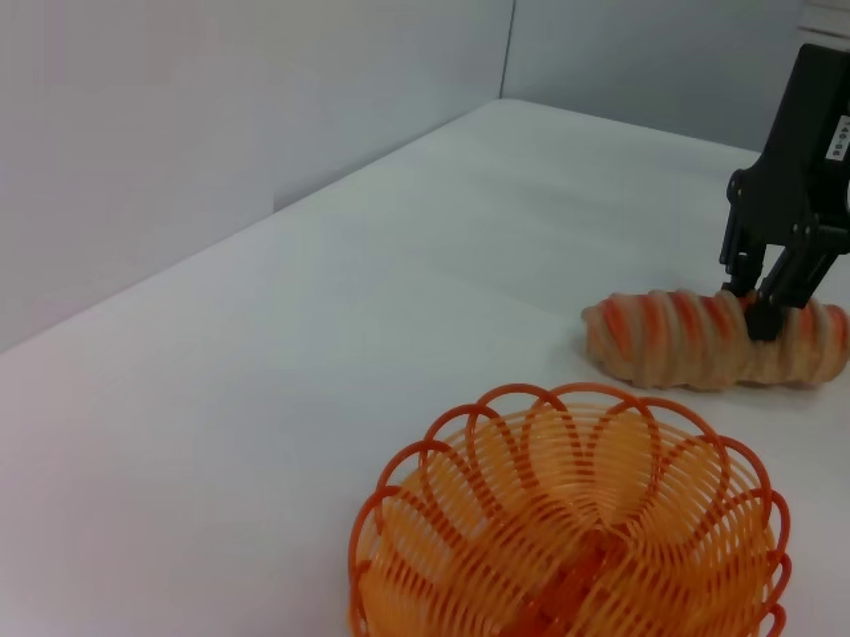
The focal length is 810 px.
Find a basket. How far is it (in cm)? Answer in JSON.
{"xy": [571, 532], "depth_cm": 30.4}
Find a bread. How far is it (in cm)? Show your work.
Position in the image: (664, 339)
Edge pixels: (715, 295), (715, 390)
Apparent size = 390 - 295 = 95 px
True size ~ 4.7 cm
Depth = focal length * true size / apparent size = 810 * 4.7 / 95 = 40.1 cm
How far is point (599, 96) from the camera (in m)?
0.772
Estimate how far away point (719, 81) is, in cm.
72.7
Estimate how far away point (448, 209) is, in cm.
58.1
